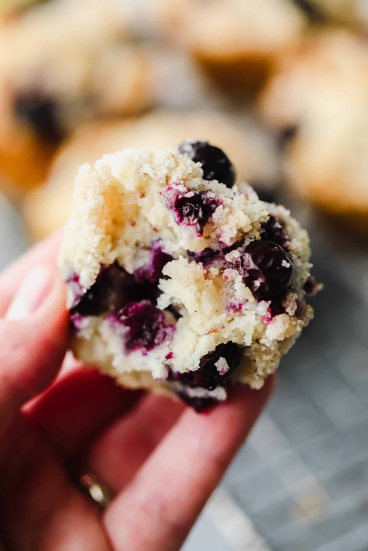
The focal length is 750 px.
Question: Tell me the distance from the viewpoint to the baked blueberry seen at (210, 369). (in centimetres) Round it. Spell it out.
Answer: fourteen centimetres

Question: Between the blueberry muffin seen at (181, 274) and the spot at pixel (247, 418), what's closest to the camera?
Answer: the blueberry muffin seen at (181, 274)

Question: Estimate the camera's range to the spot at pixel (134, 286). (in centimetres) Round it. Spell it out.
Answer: fifteen centimetres

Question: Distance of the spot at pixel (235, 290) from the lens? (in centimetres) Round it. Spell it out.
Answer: fourteen centimetres

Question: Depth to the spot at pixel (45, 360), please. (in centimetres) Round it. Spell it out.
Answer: sixteen centimetres

